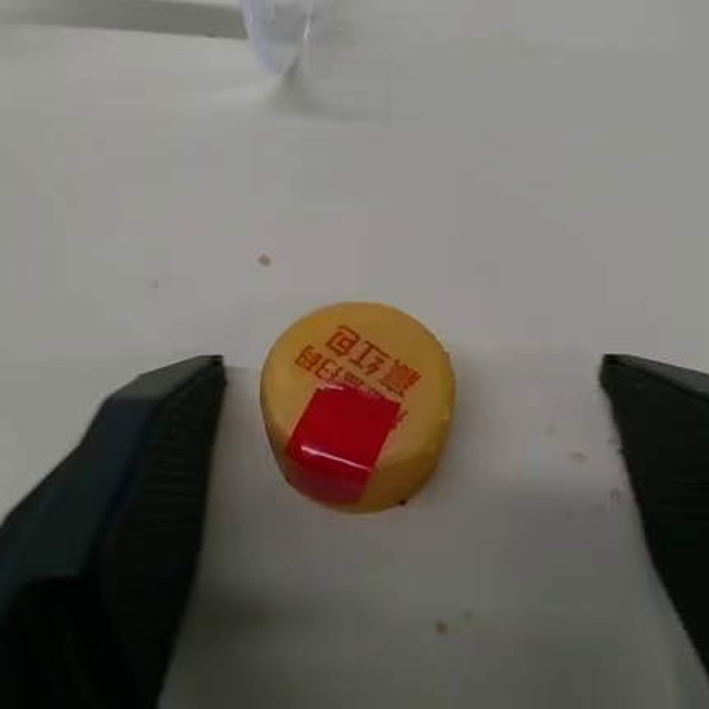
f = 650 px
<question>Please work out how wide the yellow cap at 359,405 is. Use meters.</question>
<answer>Probably around 0.027 meters.</answer>
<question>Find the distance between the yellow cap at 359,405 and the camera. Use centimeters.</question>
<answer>The depth is 8.9 centimeters.</answer>
